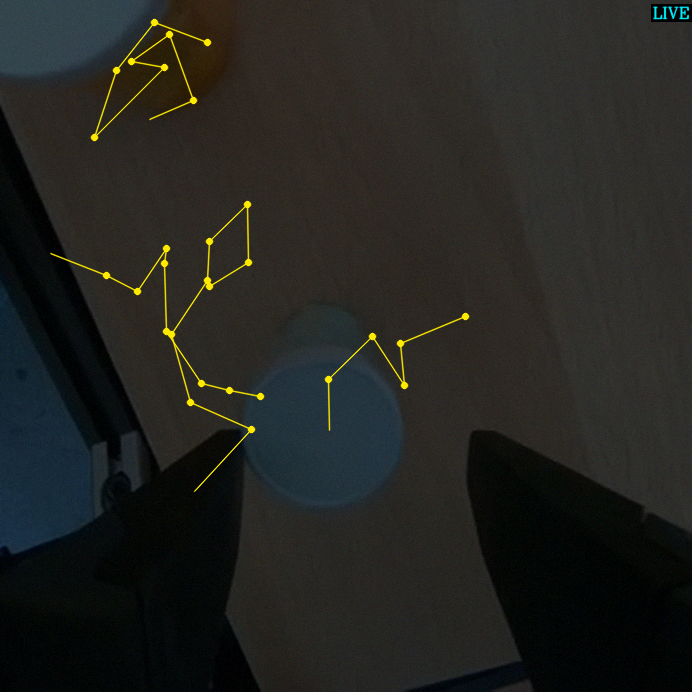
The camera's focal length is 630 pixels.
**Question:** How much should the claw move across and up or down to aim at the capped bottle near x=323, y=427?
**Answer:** Needs 0.8 centimetres to the left and 0.9 centimetres up to point at the capped bottle near x=323, y=427.

